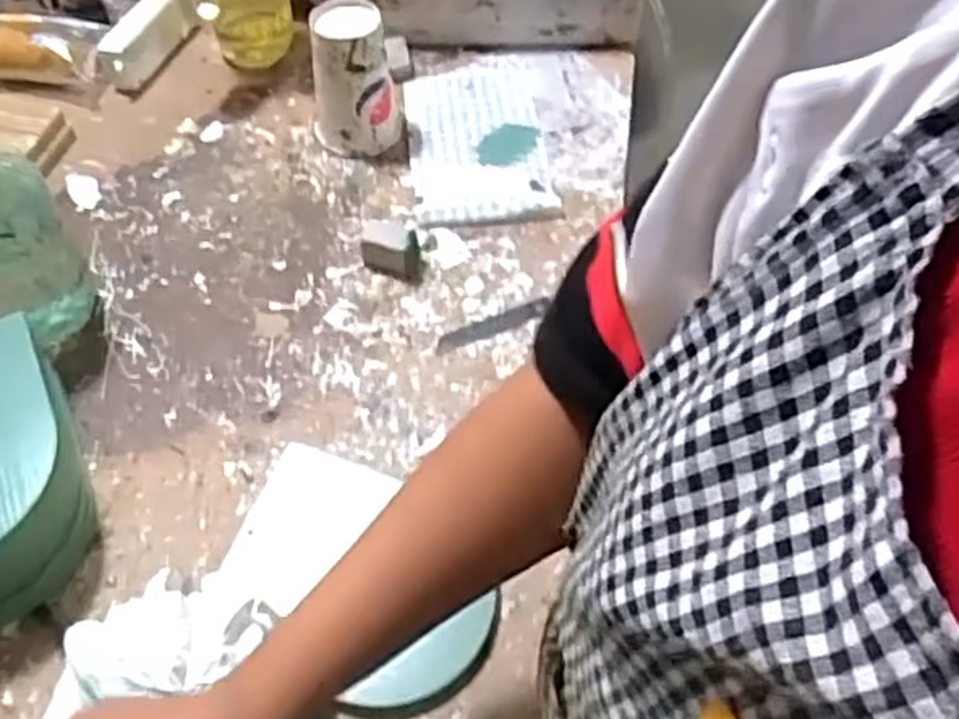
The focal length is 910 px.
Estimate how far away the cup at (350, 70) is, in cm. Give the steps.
Edge pixels: (349, 0), (363, 160)
Actual size ≈ 14.8 cm
Size in pixels = √((363 - 349)² + (160 - 0)²) = 161 px
Distance from the camera = focal length · actual size / size in pixels = 910 · 14.8 / 161 = 83.7 cm
